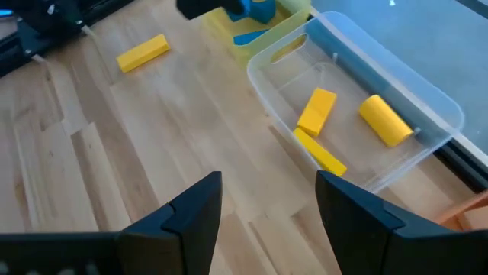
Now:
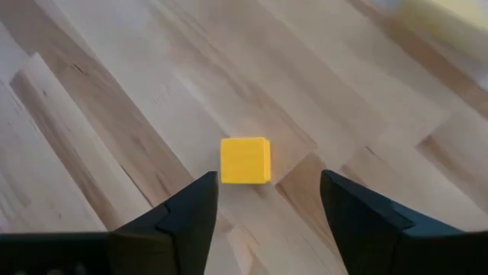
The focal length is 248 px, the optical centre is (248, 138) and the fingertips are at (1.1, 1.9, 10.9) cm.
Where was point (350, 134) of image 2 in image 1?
[256, 203]
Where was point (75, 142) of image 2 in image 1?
[99, 181]
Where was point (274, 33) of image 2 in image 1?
[227, 138]
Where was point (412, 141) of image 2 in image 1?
[289, 213]
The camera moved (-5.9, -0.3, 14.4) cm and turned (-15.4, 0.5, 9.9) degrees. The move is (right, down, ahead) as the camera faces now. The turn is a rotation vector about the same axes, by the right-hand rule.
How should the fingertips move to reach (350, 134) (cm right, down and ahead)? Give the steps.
Match in image 1: (256, 203)
Lens distortion: small
Corrected for the turn = (256, 203) rotated by (15.4, -0.5, -9.9) degrees = (259, 133)
Disparity in x = 259 − 350 = -91 px
Pixels from centre = 259 − 248 = 11 px
Depth = (focal length × move right − pixels from centre × move ahead) ÷ disparity = (248 × (-5.9) − 11 × 14.4) ÷ (-91) = (-1463.2 − 158.4) ÷ (-91) = -1621.6 ÷ (-91) = 17.8 cm
Right of the camera = (x − centre x) × depth ÷ focal length = (350 − 248) × 17.8 ÷ 248 = 7.3 cm
Down from the camera = (y − centre y) × depth ÷ focal length = (134 − 138) × 17.8 ÷ 248 = -0.3 cm
From the fingertips = (right, down, depth) − fingertips = (7.3, -0.3, 17.8) − (1.1, 1.9, 10.9) = (6.2, -2.2, 6.9) cm
Between the fingers? no
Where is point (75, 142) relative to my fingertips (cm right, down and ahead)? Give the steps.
Match in image 1: (99, 181)
Lens distortion: small
Corrected for the turn = (99, 181) rotated by (15.4, -0.5, -9.9) degrees = (103, 139)
Disparity in x = 103 − 75 = 28 px
Pixels from centre = 103 − 248 = -145 px
Depth = (focal length × move right − pixels from centre × move ahead) ÷ disparity = (248 × (-5.9) − (-145) × 14.4) ÷ 28 = (-1463.2 − (-2088)) ÷ 28 = 624.8 ÷ 28 = 22.3 cm
Right of the camera ≈ -15.8 cm
Down from the camera ≈ 0.4 cm
From the fingertips = (right, down, depth) − fingertips = (-15.8, 0.4, 22.3) − (1.1, 1.9, 10.9) = (-16.9, -1.5, 11.4) cm
Between the fingers? no
